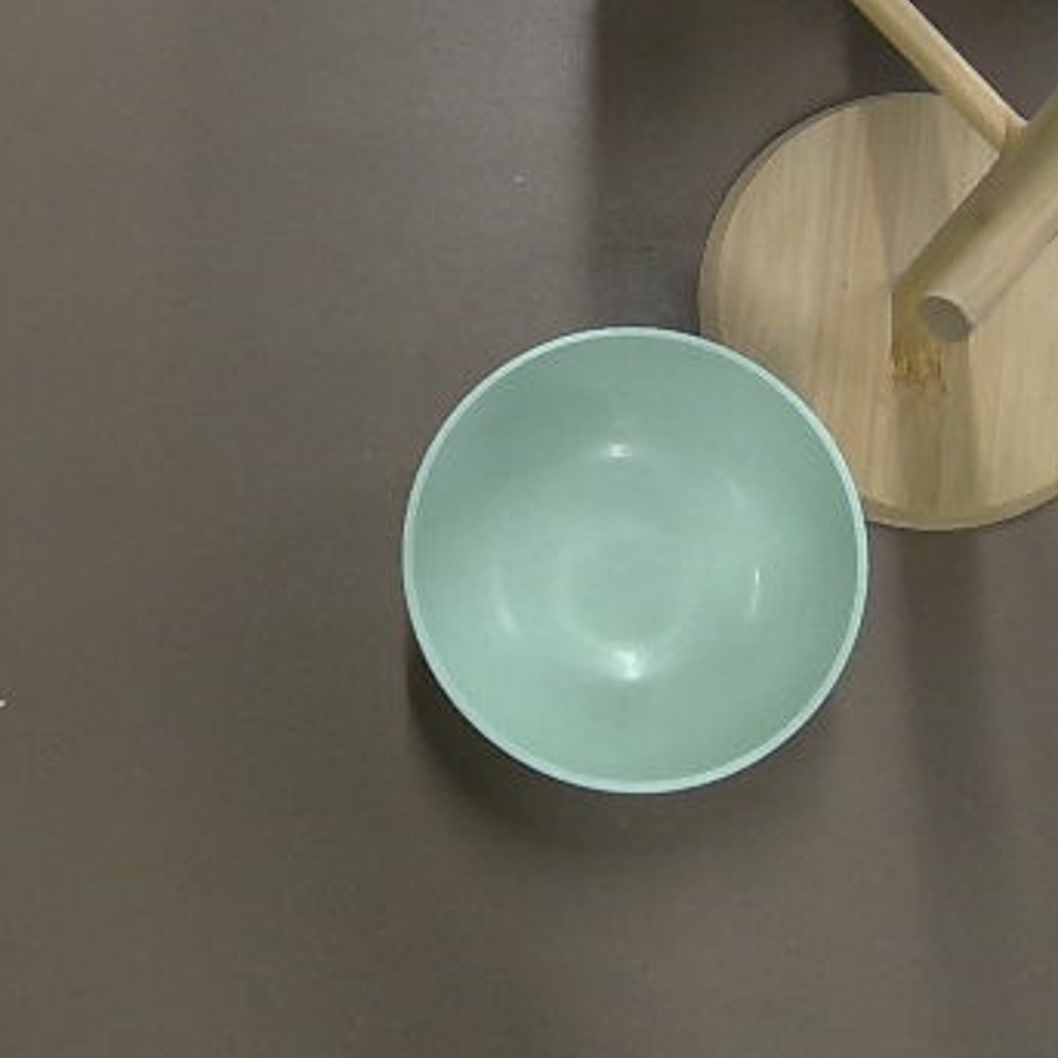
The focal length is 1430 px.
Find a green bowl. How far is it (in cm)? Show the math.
Pixel: (633, 529)
Edges: (405, 559), (865, 559)
Span in pixels = 865 - 405 = 460 px
Physical span ≈ 13.4 cm
Depth = focal length * physical span / span in pixels = 1430 * 13.4 / 460 = 41.7 cm
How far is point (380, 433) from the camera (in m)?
0.480
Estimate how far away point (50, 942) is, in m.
0.444
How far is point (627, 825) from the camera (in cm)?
45.1
